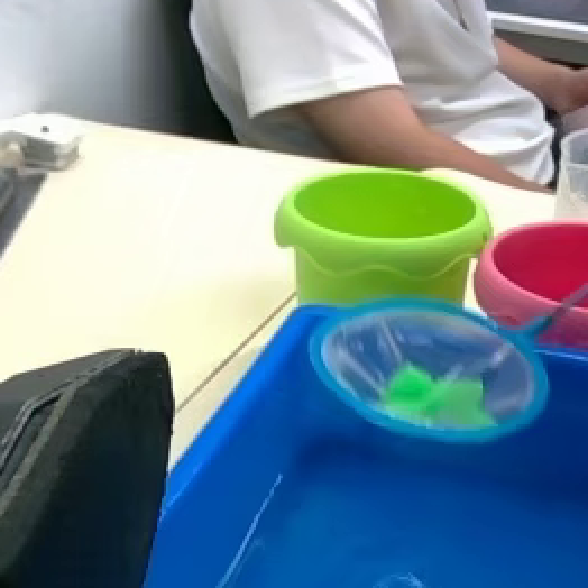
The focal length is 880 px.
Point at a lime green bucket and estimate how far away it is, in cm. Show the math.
Position in the image: (375, 209)
Opposite edges: (277, 238), (490, 234)
Size in the image = sqrt((490 - 277)^2 + (238 - 234)^2) = 213 px
True size: about 11.0 cm
Distance = focal length * true size / size in the image = 880 * 11.0 / 213 = 45.4 cm
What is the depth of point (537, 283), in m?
0.412
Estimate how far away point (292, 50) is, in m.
0.841
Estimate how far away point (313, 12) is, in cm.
83.4
